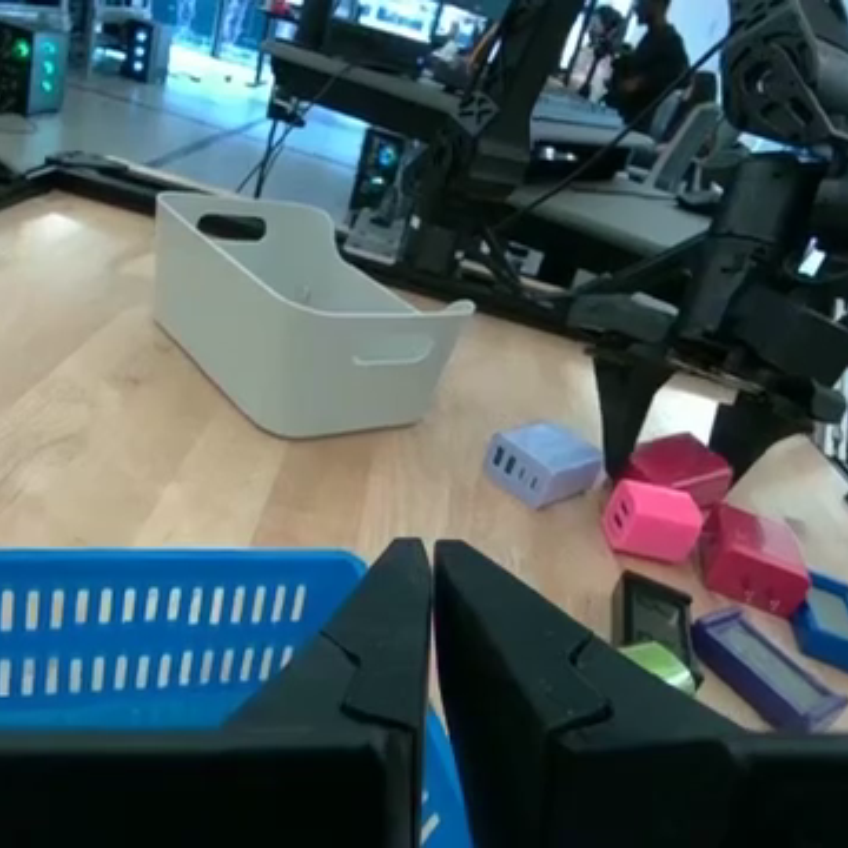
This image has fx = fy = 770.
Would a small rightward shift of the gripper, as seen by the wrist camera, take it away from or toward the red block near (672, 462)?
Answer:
Toward
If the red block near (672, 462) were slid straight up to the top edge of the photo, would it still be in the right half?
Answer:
Yes
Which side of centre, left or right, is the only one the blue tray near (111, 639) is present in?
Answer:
Left
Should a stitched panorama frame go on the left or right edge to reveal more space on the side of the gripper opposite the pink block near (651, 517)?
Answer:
Left
